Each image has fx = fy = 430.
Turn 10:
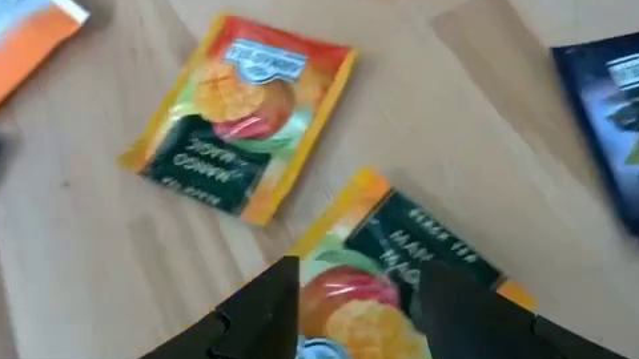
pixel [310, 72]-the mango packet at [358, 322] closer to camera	the mango packet at [358, 322]
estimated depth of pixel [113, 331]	0.140 m
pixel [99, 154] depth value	0.169 m
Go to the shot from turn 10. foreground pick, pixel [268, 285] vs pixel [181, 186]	pixel [268, 285]
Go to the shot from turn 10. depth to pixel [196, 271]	0.143 m
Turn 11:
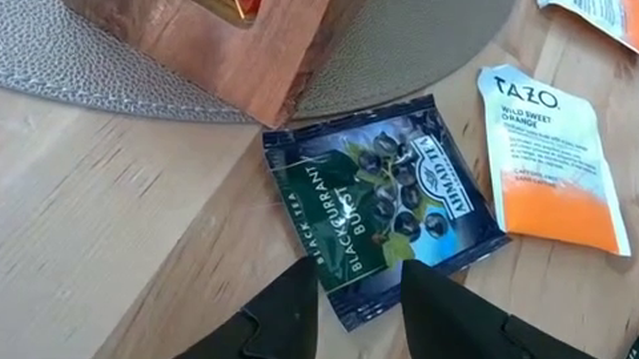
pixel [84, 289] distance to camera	0.111 m
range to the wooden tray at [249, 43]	0.119 m
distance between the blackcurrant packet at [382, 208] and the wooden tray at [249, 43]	0.067 m
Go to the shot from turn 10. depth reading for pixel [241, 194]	0.151 m
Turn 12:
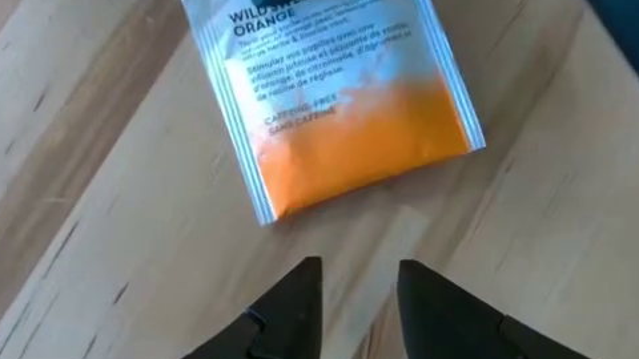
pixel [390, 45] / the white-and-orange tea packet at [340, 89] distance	0.018 m
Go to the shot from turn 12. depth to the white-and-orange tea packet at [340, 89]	0.116 m
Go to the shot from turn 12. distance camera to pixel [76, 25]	0.126 m
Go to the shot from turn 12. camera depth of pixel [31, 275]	0.117 m
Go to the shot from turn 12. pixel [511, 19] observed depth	0.132 m
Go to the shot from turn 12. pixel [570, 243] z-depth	0.125 m
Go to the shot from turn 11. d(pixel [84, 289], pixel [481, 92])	0.167 m
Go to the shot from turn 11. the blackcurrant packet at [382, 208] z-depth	0.146 m
